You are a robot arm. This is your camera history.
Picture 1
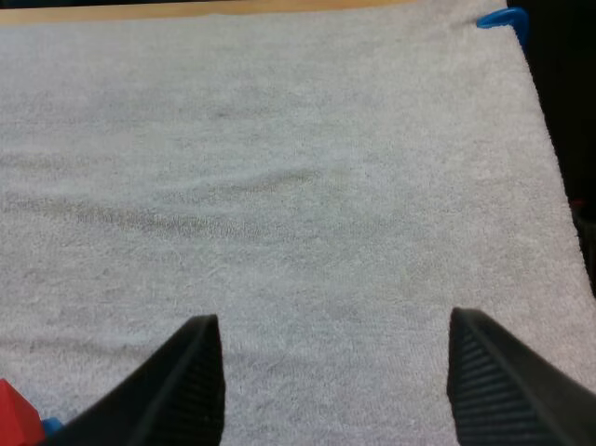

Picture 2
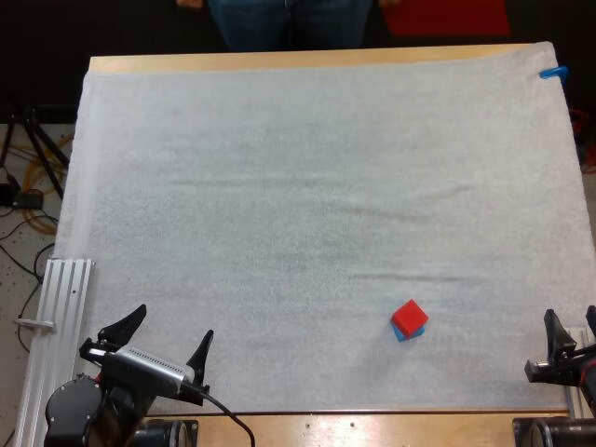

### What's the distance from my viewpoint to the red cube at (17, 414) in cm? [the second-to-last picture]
~26.7 centimetres

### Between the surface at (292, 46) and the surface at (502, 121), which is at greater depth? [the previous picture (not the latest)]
the surface at (292, 46)

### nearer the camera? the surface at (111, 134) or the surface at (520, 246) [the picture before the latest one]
the surface at (520, 246)

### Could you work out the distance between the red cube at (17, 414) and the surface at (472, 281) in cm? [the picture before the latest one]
~28.0 centimetres

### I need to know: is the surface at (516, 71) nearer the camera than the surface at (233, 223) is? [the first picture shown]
no

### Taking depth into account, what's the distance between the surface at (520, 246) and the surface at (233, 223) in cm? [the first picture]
~21.1 centimetres

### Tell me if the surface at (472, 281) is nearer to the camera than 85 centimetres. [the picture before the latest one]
yes

